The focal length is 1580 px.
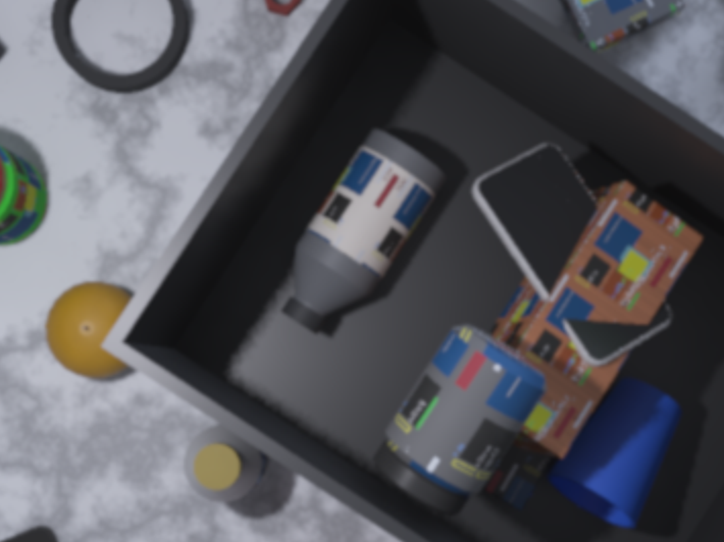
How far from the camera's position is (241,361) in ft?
3.720

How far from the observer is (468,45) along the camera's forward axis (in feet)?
3.518

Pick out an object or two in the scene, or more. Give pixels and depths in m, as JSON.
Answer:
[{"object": "jar", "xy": [459, 420], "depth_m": 0.930}, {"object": "box", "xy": [592, 288], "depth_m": 1.012}]

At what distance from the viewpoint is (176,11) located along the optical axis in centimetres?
113.0

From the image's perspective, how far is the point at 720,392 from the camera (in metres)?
1.126

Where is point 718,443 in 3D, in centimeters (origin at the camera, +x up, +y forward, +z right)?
(-12.3, 112.3, 25.6)

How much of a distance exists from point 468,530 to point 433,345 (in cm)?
13.5

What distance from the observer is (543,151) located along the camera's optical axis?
1.050m

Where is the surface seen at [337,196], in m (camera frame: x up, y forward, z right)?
(0.051, 1.090, -0.017)

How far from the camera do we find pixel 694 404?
1.125 meters

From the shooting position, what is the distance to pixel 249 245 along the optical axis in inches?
44.86

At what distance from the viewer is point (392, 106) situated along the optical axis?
1.144 metres
